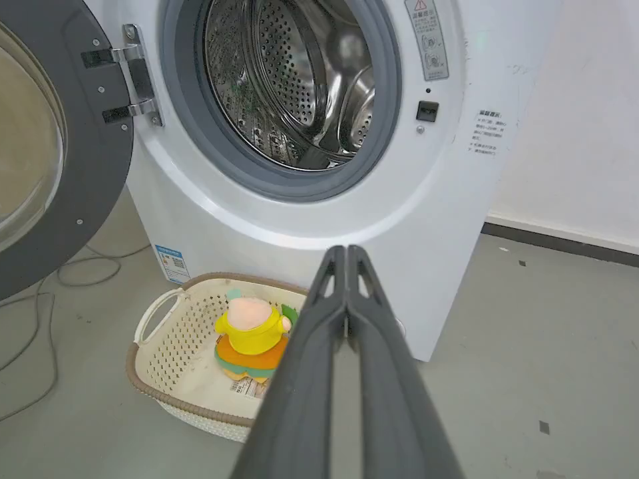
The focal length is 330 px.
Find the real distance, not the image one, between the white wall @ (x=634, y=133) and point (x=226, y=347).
100.0 centimeters
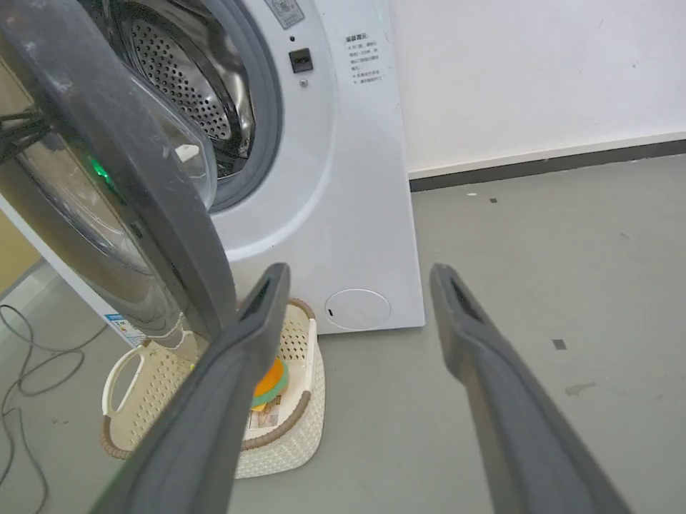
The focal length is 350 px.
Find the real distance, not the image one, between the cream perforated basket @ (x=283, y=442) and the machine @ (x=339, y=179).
33.6 centimeters
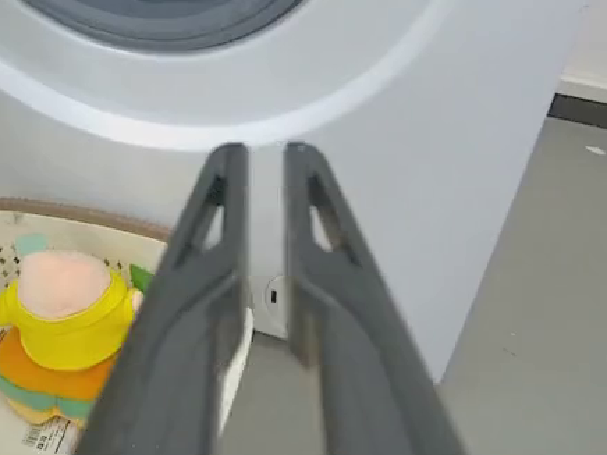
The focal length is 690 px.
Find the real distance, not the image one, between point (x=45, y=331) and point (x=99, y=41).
24.0 centimeters
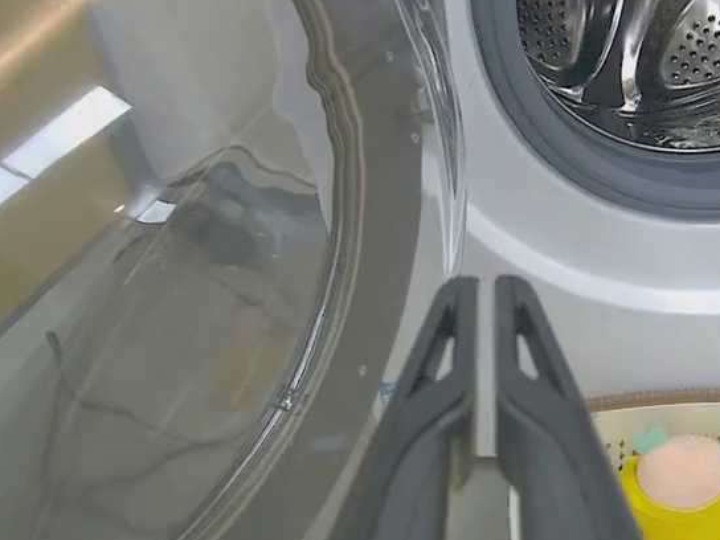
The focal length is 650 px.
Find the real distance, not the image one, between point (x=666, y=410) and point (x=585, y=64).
45.7 centimeters
